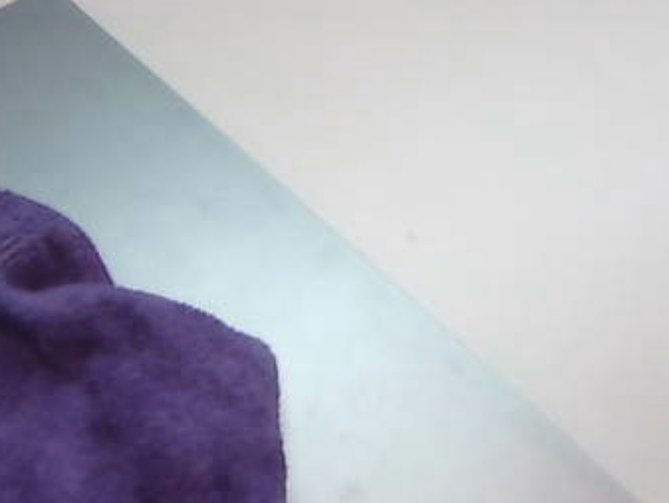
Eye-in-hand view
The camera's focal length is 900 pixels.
Find the depth of the spot at pixel (x=284, y=293). about 300 mm
Tell me the distance from the viewpoint to the spot at pixel (x=114, y=416). about 243 mm
what depth is the spot at pixel (x=211, y=319) at about 265 mm
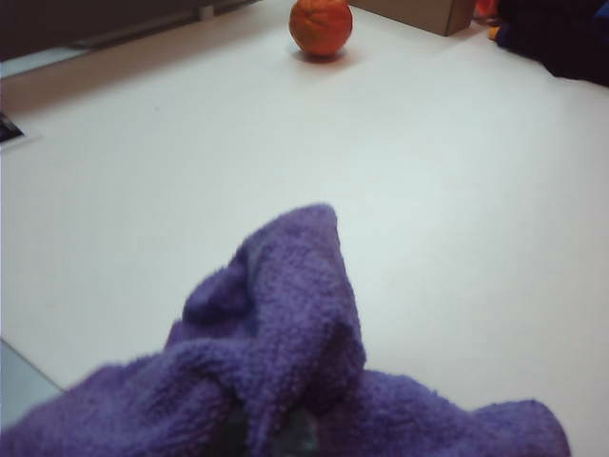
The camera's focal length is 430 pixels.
Find the depth of the spot at pixel (x=115, y=359). about 254 mm
Tell me the distance from the viewpoint to the spot at pixel (x=190, y=99). about 488 mm
what depth is the spot at pixel (x=3, y=347) at about 237 mm
